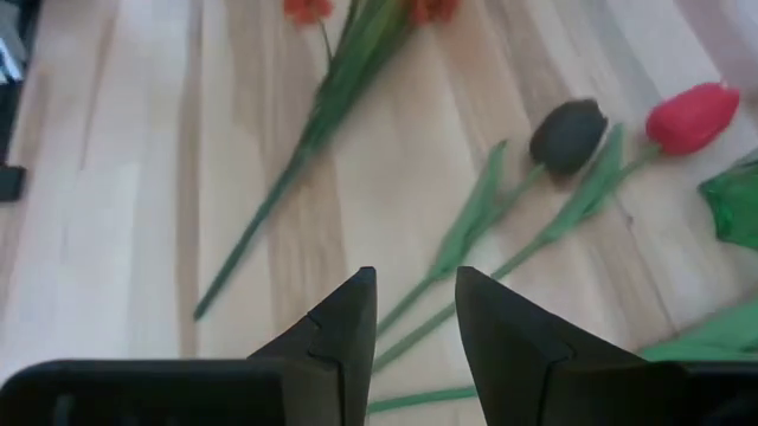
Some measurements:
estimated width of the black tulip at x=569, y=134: 0.045 metres
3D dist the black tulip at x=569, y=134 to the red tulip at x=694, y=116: 0.070 metres
